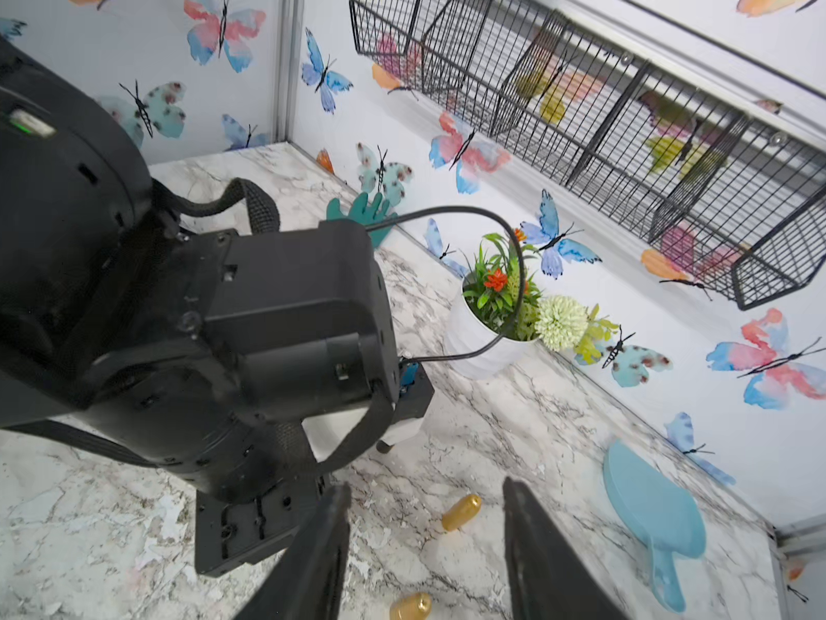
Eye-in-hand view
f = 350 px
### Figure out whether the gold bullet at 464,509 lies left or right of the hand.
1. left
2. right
2.

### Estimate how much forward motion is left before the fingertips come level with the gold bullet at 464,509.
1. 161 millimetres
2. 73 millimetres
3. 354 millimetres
1.

